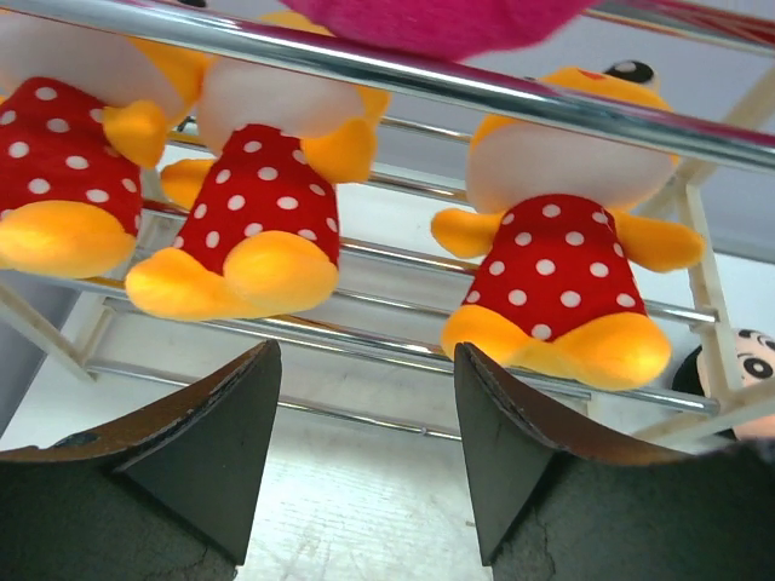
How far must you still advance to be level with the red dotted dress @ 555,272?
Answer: 0.071 metres
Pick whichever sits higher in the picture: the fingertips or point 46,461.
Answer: the fingertips
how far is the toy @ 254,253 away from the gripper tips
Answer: 0.068 metres
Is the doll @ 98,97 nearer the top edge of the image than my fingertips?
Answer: yes
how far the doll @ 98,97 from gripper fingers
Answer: 0.199 metres
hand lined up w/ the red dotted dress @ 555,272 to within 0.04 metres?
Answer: no
